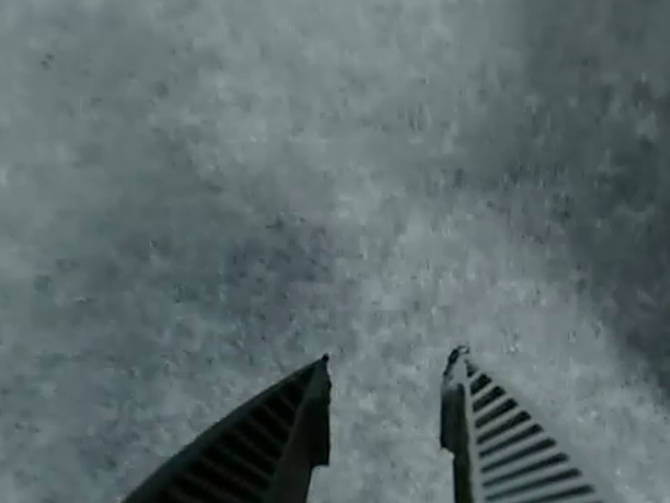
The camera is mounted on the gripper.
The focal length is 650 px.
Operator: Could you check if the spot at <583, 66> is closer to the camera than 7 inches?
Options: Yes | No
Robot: No
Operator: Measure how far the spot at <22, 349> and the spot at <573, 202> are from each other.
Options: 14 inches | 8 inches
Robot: 8 inches
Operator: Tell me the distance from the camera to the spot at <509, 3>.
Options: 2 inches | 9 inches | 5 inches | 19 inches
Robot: 9 inches
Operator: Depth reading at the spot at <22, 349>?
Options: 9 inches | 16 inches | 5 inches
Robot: 9 inches
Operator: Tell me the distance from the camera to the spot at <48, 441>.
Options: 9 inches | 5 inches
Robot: 9 inches
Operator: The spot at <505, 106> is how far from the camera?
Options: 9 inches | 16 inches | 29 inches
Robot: 9 inches
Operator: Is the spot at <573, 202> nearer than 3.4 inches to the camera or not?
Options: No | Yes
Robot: No
